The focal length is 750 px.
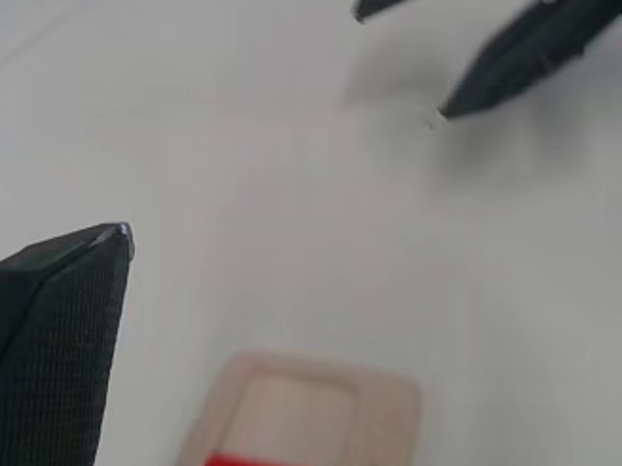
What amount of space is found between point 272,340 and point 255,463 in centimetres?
5.1

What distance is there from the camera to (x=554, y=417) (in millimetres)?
212

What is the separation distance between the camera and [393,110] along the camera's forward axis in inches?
13.53

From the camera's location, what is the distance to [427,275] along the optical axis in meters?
0.258

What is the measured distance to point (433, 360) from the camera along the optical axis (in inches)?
9.04

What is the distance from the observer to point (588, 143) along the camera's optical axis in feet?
1.033

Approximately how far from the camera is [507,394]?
8.59 inches

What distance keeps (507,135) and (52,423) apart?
0.275 m

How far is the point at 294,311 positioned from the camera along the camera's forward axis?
9.79 inches

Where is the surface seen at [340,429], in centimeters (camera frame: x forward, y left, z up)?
(21.0, -0.8, -5.4)

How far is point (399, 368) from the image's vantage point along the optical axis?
229 mm

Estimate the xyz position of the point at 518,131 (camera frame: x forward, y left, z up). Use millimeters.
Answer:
(324, -90, 44)

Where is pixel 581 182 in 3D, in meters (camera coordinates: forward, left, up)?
(0.294, -0.107, 0.020)

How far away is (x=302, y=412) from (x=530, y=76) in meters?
0.138

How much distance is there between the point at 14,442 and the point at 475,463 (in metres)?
0.156

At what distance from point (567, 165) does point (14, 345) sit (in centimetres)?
27.1

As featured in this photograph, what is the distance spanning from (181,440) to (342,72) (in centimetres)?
21.8

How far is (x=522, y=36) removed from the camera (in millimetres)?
254
